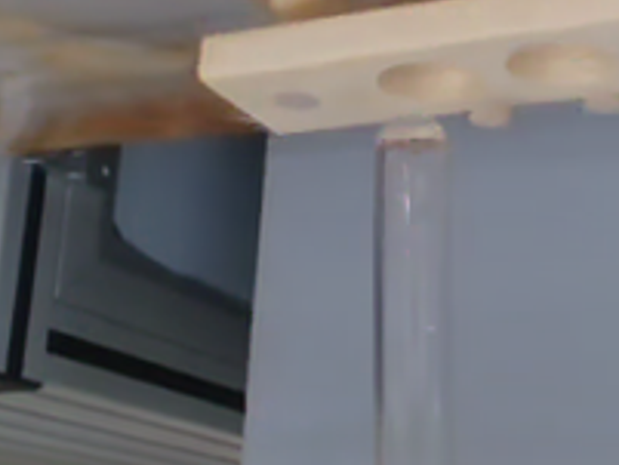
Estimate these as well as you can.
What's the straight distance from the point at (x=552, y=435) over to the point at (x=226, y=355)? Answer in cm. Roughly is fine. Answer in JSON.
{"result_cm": 29}
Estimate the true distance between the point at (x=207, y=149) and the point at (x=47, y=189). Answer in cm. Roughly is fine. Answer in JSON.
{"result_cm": 15}
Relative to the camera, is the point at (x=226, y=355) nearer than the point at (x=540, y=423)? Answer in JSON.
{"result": false}
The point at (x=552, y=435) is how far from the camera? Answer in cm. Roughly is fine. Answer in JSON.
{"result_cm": 64}
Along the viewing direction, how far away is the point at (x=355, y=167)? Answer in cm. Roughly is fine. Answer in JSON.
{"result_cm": 72}
